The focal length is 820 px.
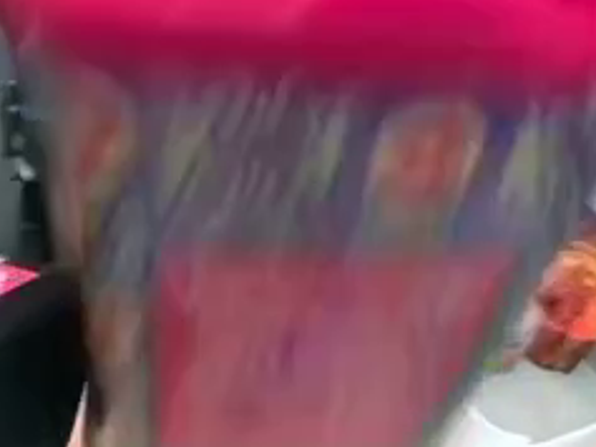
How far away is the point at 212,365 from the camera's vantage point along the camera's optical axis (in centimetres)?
8.5

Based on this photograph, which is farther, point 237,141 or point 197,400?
point 197,400

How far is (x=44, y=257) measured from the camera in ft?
1.867

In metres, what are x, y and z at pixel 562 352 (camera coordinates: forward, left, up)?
(0.611, -0.196, -0.096)

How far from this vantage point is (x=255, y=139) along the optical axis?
0.205ft

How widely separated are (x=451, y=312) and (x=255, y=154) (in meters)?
0.029

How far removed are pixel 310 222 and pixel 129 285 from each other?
18 millimetres

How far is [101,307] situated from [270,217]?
0.020 meters

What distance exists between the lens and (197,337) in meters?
0.081

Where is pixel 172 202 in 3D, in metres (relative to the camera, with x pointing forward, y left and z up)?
(0.067, 0.010, 0.002)

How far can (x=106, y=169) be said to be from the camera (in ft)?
0.212

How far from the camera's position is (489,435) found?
47.7cm

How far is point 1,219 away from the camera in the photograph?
0.585 meters

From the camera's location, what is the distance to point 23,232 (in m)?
0.580

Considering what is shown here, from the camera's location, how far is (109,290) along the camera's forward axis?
76 millimetres

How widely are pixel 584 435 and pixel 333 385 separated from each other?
1.618 feet

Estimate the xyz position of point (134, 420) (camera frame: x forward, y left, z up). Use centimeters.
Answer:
(9.2, 1.8, -2.1)

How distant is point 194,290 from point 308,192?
0.016m
